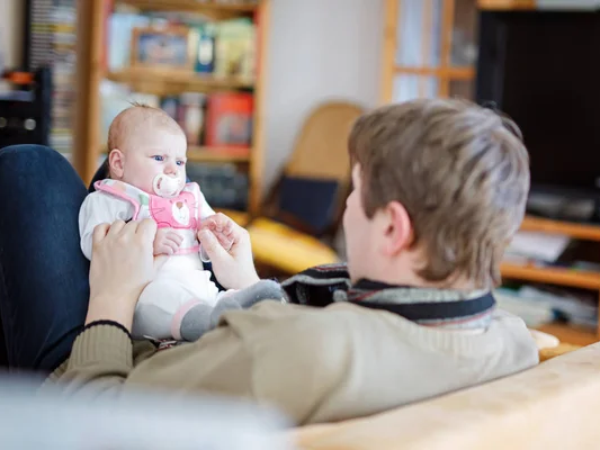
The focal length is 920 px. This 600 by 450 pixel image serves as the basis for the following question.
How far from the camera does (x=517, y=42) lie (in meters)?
4.00

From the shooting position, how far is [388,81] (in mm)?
4404

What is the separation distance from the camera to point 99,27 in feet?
14.8

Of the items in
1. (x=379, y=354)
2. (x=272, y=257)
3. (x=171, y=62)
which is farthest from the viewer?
(x=171, y=62)

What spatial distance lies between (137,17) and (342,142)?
1209 mm

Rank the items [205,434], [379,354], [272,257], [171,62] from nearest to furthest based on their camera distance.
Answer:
[205,434]
[379,354]
[272,257]
[171,62]

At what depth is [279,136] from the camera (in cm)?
515

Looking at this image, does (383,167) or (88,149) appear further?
(88,149)

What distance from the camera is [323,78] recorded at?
5071 millimetres

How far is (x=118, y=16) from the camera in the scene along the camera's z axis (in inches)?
180

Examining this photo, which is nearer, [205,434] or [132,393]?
[205,434]

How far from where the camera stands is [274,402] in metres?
0.88

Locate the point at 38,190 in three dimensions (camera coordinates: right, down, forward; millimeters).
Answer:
(-371, -49, 1310)

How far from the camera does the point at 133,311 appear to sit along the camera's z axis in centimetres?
117

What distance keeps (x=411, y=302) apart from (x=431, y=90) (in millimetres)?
3605

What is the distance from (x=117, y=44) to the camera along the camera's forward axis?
15.1 ft

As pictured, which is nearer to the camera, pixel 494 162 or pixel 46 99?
pixel 494 162

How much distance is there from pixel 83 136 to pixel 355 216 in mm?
3813

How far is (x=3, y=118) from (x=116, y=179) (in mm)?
2764

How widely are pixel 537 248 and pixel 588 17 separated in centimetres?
98

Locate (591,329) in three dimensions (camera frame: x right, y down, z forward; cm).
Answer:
(117, 42, 369)

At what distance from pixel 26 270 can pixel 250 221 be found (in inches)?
138

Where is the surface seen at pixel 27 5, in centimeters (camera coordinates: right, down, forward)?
(-133, -108, 452)
